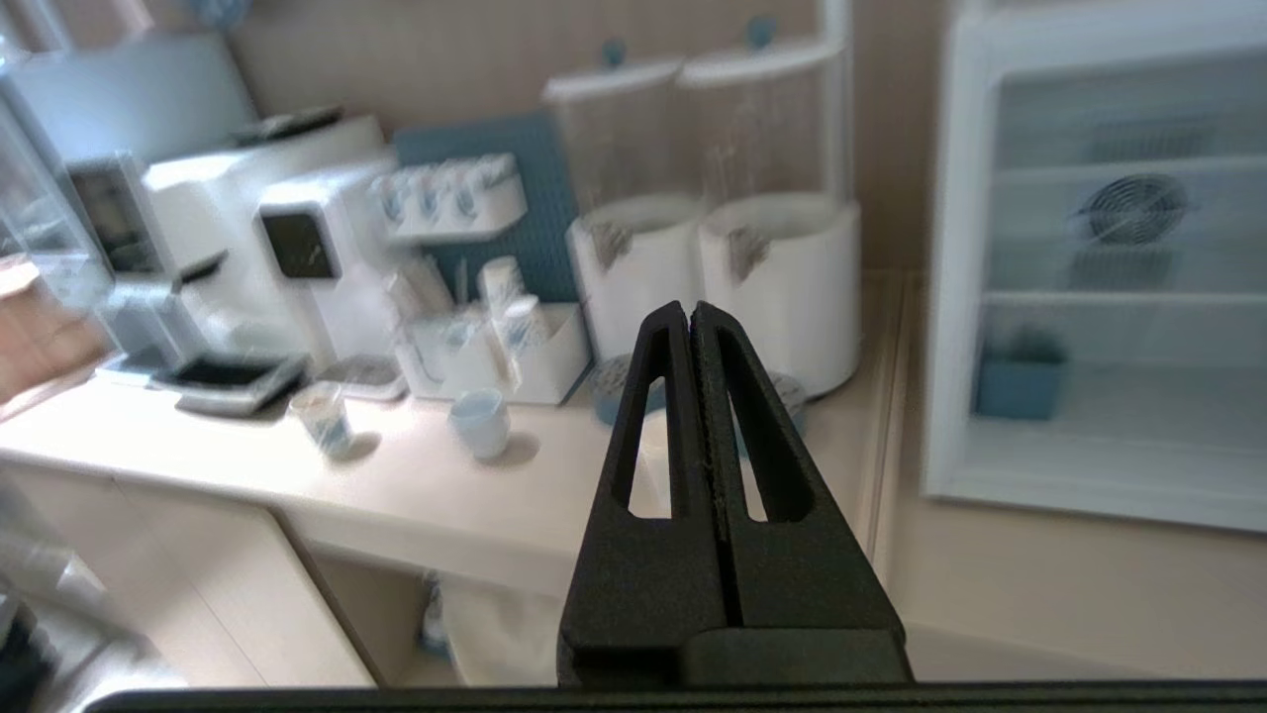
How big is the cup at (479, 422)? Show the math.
True size ≈ 9.9 cm
Edge pixels: (472, 392), (488, 460)
Size in pixels = √((488 − 472)² + (460 − 392)²) = 70 px
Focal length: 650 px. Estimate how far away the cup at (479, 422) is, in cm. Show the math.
Distance = focal length × true size / size in pixels = 650 × 9.9 / 70 = 91.9 cm
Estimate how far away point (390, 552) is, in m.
0.883
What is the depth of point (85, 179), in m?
1.008
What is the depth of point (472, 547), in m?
0.793
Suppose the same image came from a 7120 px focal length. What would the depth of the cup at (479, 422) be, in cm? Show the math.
Distance = focal length × true size / size in pixels = 7120 × 9.9 / 70 = 1007.0 cm
